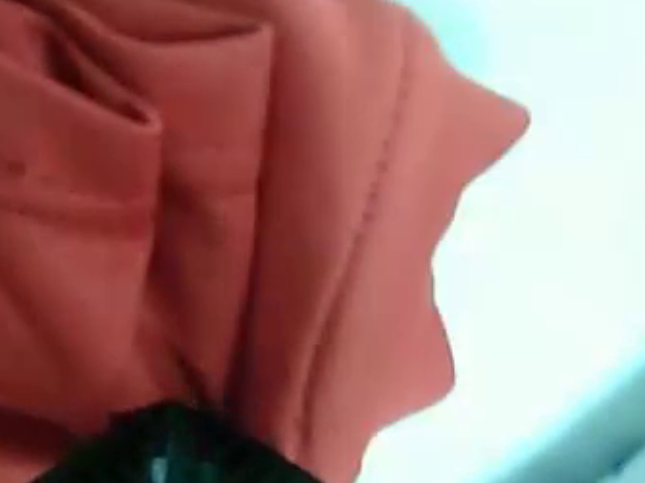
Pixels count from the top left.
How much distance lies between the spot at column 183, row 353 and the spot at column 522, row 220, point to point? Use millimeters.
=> 52 millimeters
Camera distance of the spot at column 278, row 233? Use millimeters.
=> 116 millimeters
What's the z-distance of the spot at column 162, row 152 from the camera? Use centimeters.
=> 11.3 centimeters
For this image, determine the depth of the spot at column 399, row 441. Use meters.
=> 0.134 meters
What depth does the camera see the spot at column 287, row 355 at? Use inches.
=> 4.7 inches
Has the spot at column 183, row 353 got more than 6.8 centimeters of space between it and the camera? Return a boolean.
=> true
